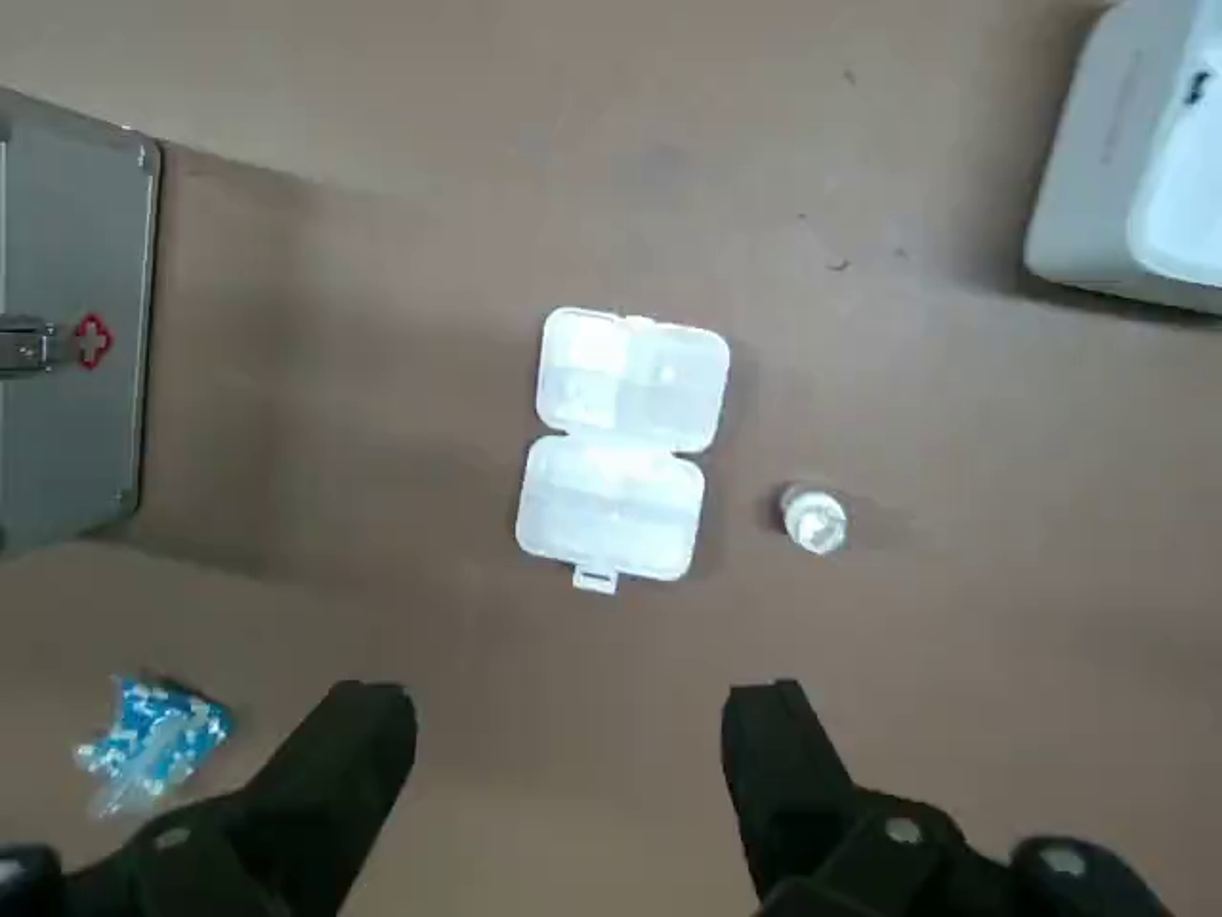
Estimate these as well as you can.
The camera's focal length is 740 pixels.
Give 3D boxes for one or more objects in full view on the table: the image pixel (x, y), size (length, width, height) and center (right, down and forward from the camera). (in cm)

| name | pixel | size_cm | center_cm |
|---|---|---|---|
| small glass vial | [814, 520] | [3.4, 3.2, 4.9] | [12.0, 3.3, 43.9] |
| white plastic container | [610, 497] | [16.1, 11.0, 2.8] | [0.5, -0.4, 45.5] |

